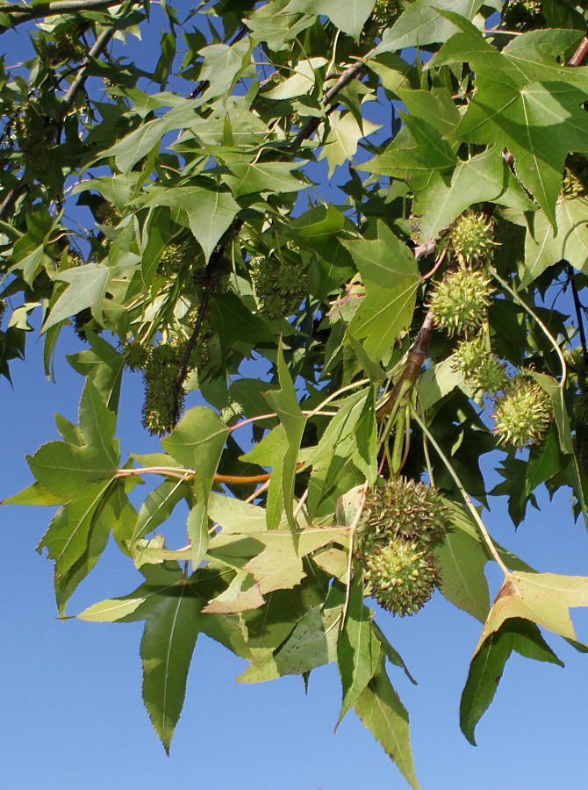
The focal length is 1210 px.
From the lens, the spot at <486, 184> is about 20 inches away.
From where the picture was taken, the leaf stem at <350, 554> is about 19 inches away.
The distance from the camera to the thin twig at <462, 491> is 21 inches.
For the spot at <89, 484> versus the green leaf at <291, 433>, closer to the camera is the green leaf at <291, 433>.
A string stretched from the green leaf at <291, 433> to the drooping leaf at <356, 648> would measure 4 inches.
